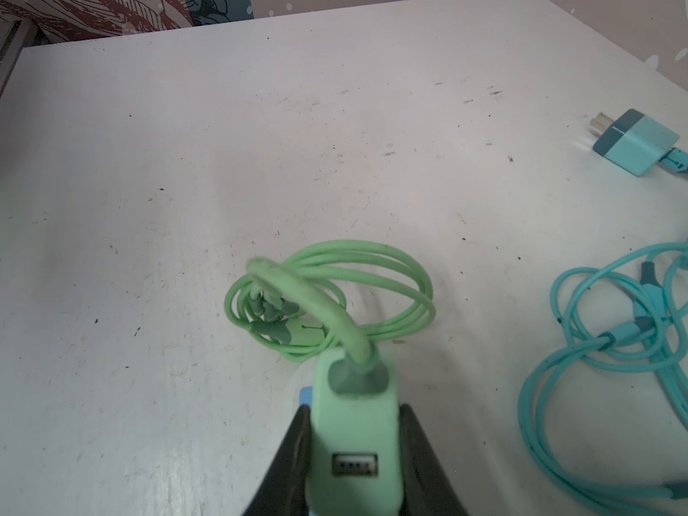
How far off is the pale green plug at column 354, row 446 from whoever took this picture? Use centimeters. roughly 7.5 centimeters
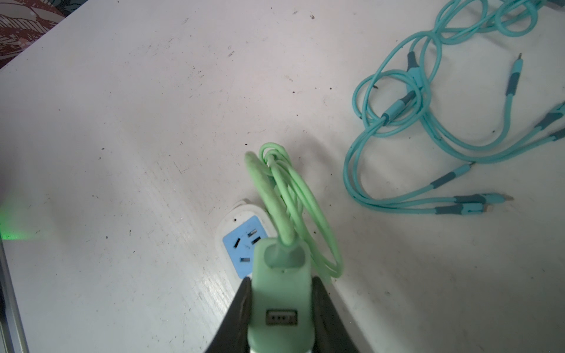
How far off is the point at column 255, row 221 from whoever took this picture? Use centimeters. roughly 16.2 centimeters
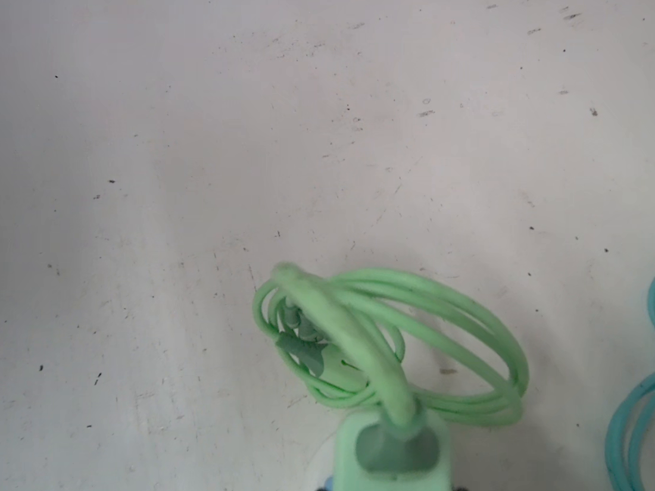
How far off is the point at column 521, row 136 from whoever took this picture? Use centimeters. roughly 24.0 centimeters
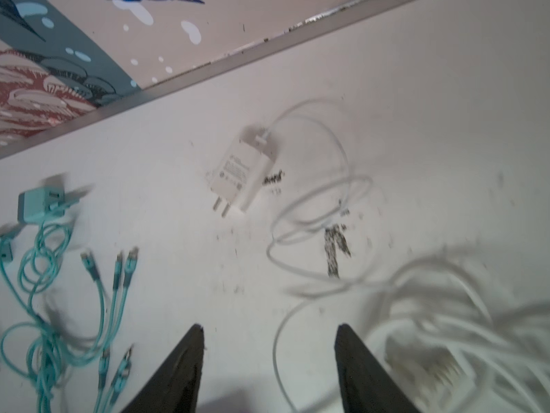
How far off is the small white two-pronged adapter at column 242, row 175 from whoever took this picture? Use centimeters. roughly 23.1 centimeters
